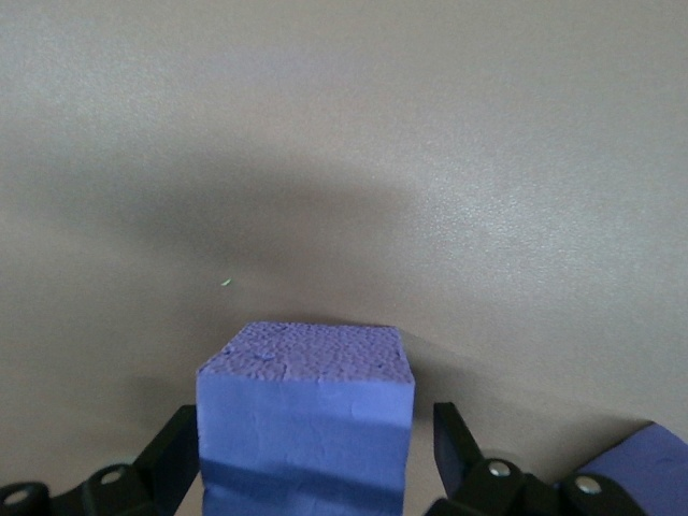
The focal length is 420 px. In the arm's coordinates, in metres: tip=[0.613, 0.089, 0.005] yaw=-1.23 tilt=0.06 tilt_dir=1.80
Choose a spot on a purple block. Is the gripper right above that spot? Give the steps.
Purple block: at (306, 403)
Where the gripper would land: (319, 411)
Gap right in the image ~ 0.003 m
Gap up in the image ~ 0.027 m
Image right, in the arm's axes = (cos(yaw), sin(yaw)) = (cos(-1.23), sin(-1.23)) = (0.334, -0.942)
Image up, in the arm's axes = (-sin(yaw), cos(yaw)) = (0.942, 0.334)
Move = gap right * image right + gap up * image up = 0.003 * (0.334, -0.942) + 0.027 * (0.942, 0.334) = (0.026, 0.006) m
Target = tip + move = (0.613, 0.089) + (0.026, 0.006) = (0.639, 0.095) m
Distance to move = sqrt(0.026**2 + 0.006**2) = 0.027 m
Lined up (within 0.02 m)? 0.027 >= 0.02, so no
